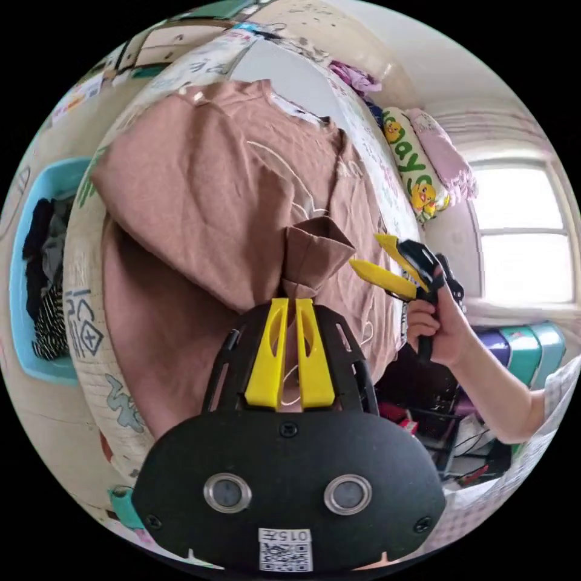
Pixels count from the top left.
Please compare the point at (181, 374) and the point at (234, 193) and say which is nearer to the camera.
The point at (181, 374).

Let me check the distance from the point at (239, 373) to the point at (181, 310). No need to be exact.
About 107 millimeters.

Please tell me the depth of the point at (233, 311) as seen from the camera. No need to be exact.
About 170 millimeters.

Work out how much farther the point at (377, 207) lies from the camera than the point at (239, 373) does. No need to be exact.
About 325 millimeters.

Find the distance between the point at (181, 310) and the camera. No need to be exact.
About 138 millimeters.

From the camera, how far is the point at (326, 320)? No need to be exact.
About 100 millimeters.

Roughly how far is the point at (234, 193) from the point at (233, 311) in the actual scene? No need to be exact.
About 133 millimeters.

